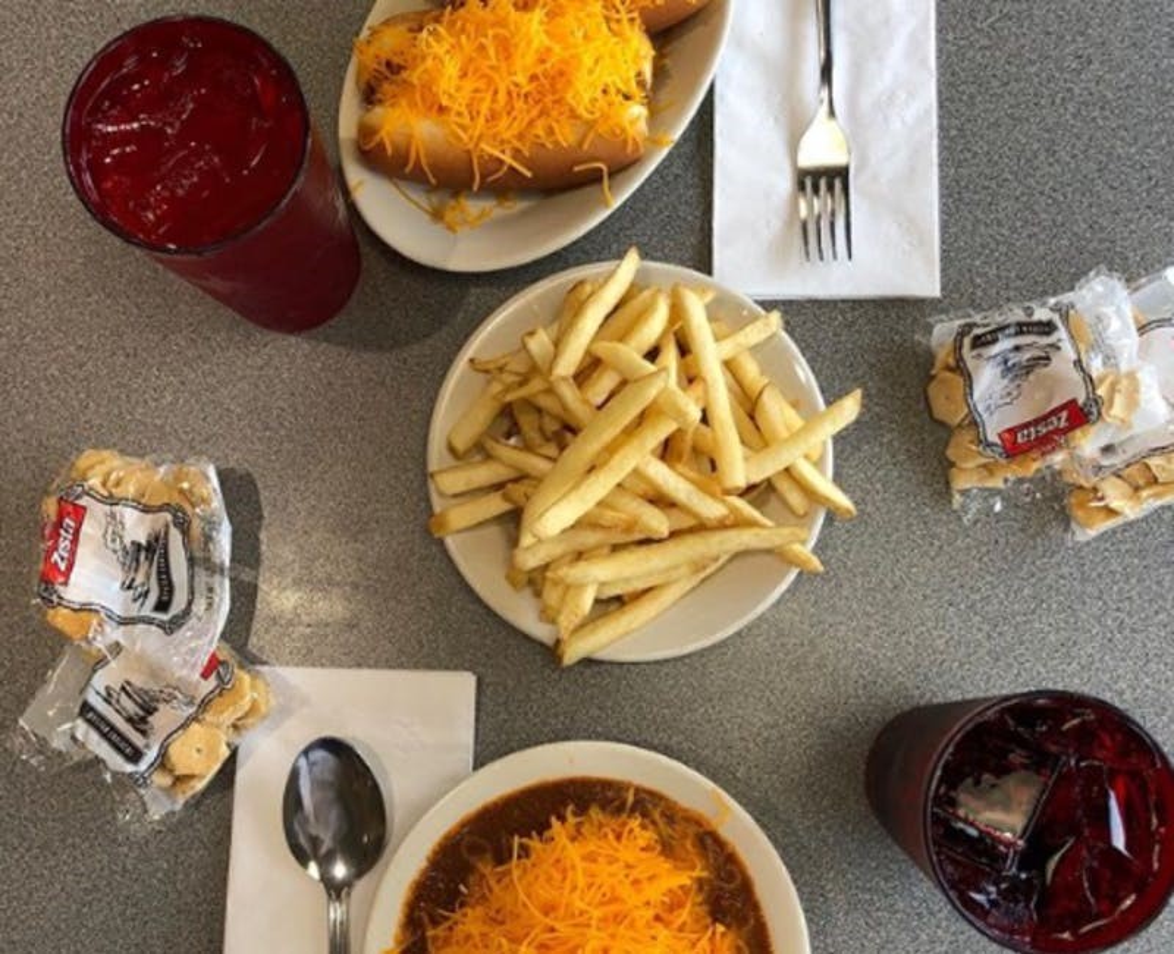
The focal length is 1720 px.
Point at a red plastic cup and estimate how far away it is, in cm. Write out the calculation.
Position in the image: (214, 169)
Edge pixels: (109, 43), (335, 313)
Apparent span = √((335 − 109)² + (313 − 43)²) = 352 px
Real span ≈ 13.0 cm
Depth = focal length × real span ÷ apparent span = 1720 × 13.0 ÷ 352 = 63.5 cm
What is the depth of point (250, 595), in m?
0.72
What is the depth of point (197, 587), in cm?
69.3
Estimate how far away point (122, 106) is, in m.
0.64
